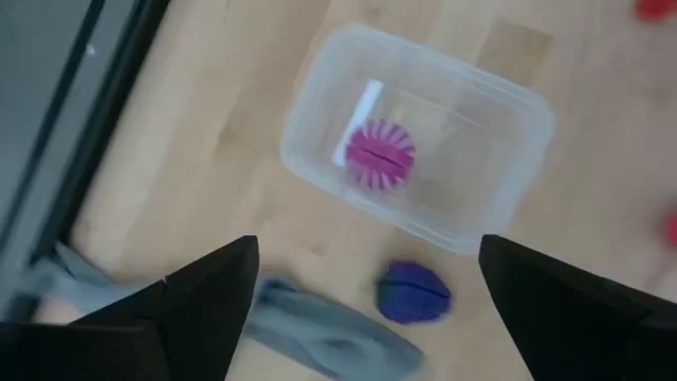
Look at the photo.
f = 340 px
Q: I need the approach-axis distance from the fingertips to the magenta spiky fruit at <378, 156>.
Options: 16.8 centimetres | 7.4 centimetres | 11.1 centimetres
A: 16.8 centimetres
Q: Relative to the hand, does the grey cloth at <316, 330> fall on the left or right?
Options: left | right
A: left
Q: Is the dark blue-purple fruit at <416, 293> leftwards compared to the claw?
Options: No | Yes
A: No
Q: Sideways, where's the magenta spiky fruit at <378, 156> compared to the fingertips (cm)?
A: 1.8 centimetres right
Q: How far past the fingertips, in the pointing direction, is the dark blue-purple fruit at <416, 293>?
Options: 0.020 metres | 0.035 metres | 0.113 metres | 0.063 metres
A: 0.113 metres
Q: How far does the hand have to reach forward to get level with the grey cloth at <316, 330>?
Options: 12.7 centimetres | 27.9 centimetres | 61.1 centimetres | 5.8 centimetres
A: 12.7 centimetres
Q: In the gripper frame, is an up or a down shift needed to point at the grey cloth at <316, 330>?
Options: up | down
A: down
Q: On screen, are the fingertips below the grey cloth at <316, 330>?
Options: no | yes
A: no
